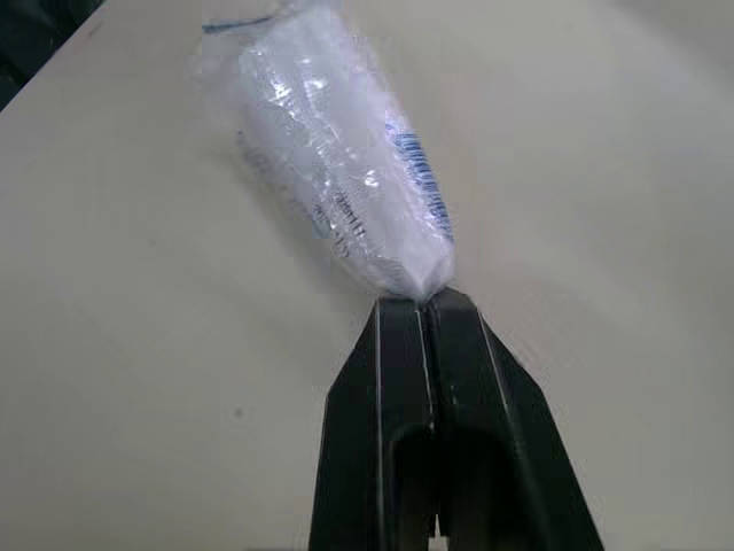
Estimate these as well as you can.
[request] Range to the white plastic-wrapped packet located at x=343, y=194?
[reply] About 10.0 cm.
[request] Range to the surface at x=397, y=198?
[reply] About 9.5 cm.
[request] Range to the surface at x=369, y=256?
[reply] About 9.6 cm.
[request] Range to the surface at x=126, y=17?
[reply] About 12.3 cm.
